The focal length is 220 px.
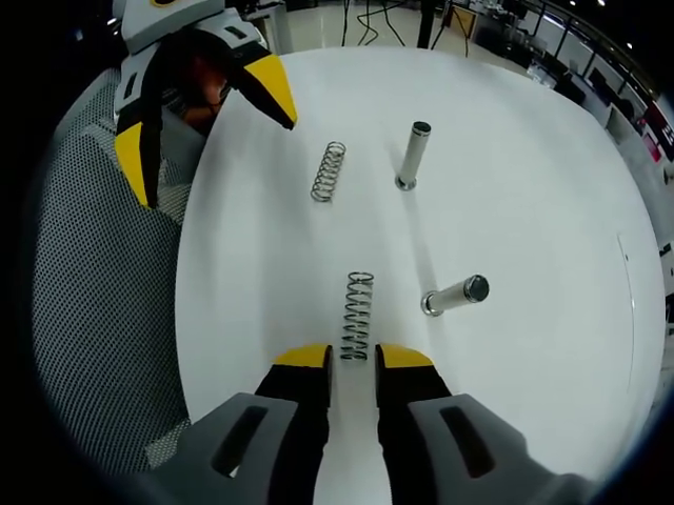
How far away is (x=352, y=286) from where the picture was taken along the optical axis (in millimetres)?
138

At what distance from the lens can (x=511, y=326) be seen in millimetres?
121

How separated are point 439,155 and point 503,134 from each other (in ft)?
0.40

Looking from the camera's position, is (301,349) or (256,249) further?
(256,249)

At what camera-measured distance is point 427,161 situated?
17.3 centimetres

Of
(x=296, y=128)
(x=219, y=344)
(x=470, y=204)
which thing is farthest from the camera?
(x=296, y=128)

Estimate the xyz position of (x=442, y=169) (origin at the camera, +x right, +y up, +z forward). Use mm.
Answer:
(83, 69, 170)

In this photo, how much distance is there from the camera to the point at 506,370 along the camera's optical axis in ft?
0.36

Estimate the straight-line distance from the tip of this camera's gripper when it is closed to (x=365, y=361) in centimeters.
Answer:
1.1

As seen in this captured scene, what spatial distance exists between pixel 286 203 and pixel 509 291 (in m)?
0.18

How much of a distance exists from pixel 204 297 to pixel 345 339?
0.344 feet

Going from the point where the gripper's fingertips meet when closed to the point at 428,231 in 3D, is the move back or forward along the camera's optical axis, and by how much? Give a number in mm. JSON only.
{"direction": "forward", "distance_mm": 24}

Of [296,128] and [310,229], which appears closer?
[310,229]

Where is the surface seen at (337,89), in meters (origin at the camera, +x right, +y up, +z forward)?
(-0.009, 0.194, 0.220)

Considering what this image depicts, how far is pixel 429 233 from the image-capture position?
149mm

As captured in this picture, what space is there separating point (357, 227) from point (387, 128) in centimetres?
11.2

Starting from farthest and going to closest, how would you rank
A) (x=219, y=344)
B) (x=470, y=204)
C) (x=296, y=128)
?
(x=296, y=128)
(x=470, y=204)
(x=219, y=344)

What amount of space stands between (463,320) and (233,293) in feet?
0.51

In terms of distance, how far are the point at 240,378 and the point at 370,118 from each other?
0.815 ft

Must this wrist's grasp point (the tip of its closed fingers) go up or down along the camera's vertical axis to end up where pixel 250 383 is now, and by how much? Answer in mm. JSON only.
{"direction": "down", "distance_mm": 24}

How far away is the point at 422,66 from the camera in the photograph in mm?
254

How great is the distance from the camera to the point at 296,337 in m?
0.13

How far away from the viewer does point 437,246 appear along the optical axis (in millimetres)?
145

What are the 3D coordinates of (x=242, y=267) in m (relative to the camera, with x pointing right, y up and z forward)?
(-0.072, -0.012, 0.144)

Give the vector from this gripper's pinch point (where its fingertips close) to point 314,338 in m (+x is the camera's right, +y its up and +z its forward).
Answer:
(-0.023, 0.008, 0.001)

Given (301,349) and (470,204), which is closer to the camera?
(301,349)

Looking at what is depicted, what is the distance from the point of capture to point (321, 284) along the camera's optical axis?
0.14 m
